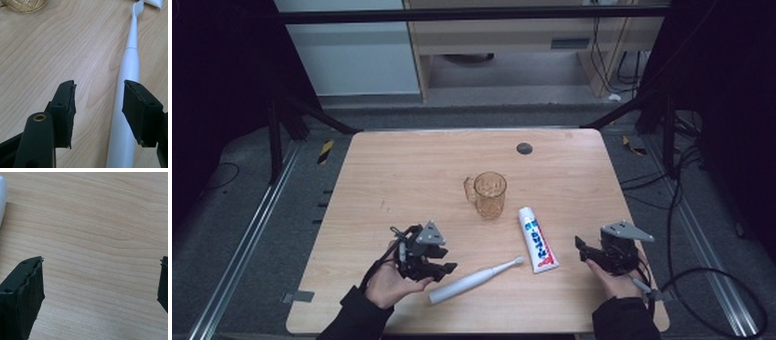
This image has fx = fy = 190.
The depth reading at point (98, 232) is 18.9 cm.
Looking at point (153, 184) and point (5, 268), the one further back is point (153, 184).
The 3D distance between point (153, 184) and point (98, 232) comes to 10.4 cm.
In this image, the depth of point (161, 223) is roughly 19.7 cm.
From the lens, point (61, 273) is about 16.3 cm away.
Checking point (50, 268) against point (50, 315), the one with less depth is point (50, 315).
